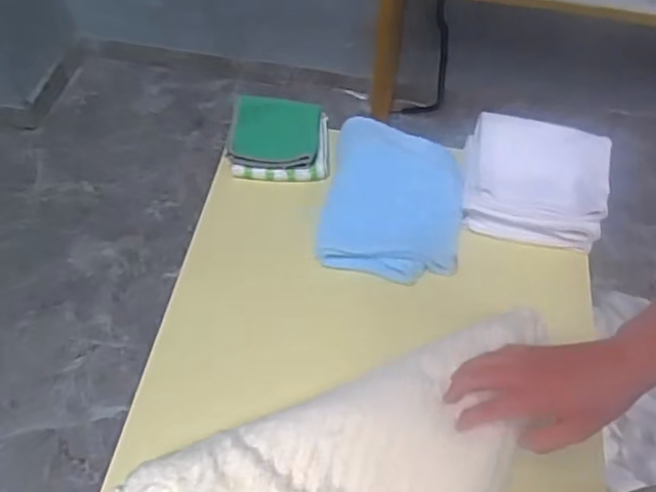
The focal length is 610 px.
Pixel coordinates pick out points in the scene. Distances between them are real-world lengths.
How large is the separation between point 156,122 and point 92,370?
0.890 metres

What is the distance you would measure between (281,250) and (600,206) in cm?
40.3

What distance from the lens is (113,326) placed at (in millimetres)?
1572

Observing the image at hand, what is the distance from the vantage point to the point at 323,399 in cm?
58.2

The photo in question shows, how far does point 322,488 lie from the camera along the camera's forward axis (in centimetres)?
52.1

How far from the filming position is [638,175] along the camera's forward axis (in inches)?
71.01

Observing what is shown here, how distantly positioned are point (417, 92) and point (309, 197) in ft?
4.291

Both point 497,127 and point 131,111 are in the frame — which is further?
point 131,111

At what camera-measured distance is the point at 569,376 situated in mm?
522

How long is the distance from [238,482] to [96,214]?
1.407 m

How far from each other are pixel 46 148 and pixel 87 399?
88.3 cm

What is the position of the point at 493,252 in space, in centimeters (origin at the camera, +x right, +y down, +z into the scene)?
(21.7, 0.9, 79.4)

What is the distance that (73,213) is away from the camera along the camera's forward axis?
1.755 metres

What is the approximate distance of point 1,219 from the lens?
176.9cm

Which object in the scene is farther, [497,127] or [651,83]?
[651,83]

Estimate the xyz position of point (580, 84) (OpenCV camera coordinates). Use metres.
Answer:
(0.718, -0.458, 1.730)

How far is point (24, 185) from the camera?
6.010 feet

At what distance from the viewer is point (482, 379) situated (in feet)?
1.813

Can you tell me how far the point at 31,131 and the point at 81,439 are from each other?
1.076 meters

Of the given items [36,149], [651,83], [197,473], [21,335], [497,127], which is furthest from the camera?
[36,149]

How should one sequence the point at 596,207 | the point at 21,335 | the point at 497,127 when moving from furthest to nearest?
the point at 21,335, the point at 497,127, the point at 596,207

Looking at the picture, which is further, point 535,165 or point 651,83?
point 651,83

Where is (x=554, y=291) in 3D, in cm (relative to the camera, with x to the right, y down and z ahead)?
(29.9, 6.0, 79.9)
